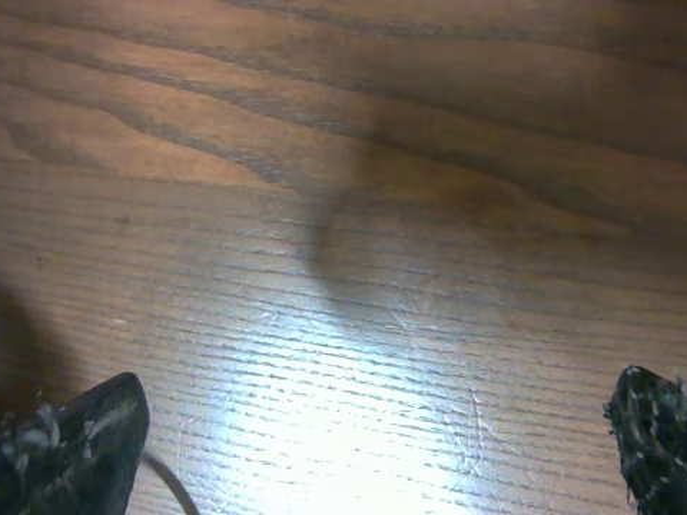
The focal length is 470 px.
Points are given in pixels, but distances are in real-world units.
1. Determine the distance from the spot at (90, 189) to the spot at (265, 160).
6.6 cm
2. Could you estimate how far the spot at (491, 328) is from the camera?
14.2 cm
3. If you measured from the camera, would the spot at (351, 235) or the spot at (130, 439) be closer?
The spot at (130, 439)
